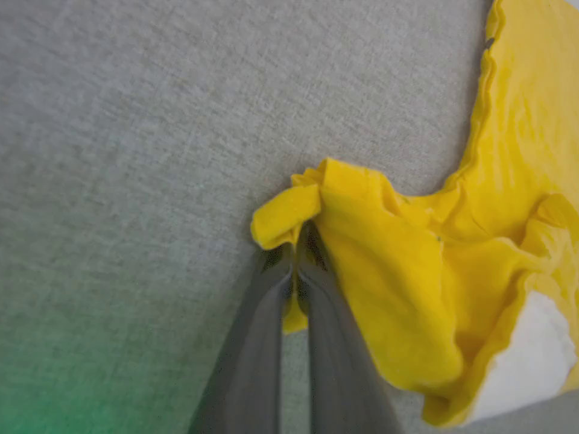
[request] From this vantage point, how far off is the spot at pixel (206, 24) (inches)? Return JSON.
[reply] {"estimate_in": 3.2}
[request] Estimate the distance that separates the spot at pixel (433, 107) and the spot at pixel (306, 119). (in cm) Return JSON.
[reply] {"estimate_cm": 6.5}
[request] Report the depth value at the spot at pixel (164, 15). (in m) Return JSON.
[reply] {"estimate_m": 0.077}
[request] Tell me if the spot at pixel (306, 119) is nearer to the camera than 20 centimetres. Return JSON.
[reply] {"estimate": true}
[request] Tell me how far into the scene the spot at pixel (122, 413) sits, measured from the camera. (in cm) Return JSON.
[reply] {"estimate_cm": 7.6}
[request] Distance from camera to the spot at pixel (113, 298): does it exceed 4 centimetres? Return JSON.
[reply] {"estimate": true}
